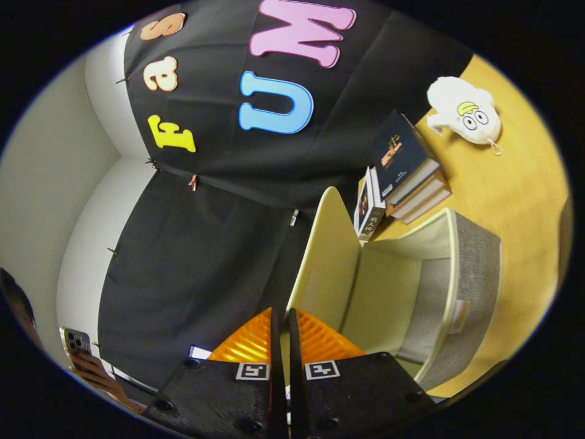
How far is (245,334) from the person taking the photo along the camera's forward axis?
0.09 metres

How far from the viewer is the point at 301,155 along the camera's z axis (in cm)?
83.9

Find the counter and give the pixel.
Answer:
(516, 182)

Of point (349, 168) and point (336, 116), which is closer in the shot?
point (336, 116)

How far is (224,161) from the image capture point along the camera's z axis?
97.7cm

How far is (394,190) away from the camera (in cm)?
37.9

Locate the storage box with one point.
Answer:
[436,292]

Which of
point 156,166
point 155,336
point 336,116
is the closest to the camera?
point 336,116

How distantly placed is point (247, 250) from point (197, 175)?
632 millimetres

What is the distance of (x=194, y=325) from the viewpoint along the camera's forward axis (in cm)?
82.5

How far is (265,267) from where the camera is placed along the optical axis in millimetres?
1009

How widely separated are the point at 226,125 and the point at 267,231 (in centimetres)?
66.2

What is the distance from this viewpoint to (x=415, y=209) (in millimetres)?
403

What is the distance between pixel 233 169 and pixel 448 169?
968 millimetres

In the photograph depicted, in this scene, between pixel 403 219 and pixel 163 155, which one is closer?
pixel 403 219

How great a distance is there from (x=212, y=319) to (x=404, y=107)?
1352mm

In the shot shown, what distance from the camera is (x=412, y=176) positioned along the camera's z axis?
331 mm

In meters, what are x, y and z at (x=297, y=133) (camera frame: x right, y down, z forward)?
(0.024, -0.400, 0.740)

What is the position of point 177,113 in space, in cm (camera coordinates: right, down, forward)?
(-54.6, -60.0, 72.2)
